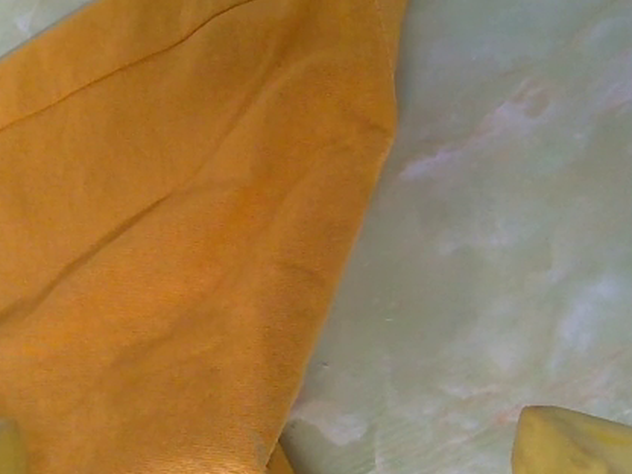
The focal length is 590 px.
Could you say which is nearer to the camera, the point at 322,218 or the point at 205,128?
the point at 322,218

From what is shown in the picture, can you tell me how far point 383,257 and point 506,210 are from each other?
0.034 m

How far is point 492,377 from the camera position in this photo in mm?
163

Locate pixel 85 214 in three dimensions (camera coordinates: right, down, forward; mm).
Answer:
(-72, -7, 178)

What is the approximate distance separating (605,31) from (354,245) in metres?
0.083

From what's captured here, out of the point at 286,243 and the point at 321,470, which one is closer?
the point at 286,243

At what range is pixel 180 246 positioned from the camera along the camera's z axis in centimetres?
16.3

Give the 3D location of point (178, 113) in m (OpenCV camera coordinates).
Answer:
(-0.040, -0.036, 0.170)

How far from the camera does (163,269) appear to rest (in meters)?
0.164

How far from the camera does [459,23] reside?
0.516 ft

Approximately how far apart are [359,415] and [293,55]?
3.99 inches

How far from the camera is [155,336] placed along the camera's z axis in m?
0.160

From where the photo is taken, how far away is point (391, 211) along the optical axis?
164 mm

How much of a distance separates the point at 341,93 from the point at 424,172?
0.031 meters

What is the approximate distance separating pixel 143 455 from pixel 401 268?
8.1 cm

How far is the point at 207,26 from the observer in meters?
0.165

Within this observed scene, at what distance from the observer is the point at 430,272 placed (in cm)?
16.4

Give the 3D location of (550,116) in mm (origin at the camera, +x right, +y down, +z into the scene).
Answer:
(59, -31, 155)

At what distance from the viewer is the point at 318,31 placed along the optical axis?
0.513ft

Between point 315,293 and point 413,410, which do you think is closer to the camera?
point 315,293

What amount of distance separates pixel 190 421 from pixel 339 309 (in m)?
0.053
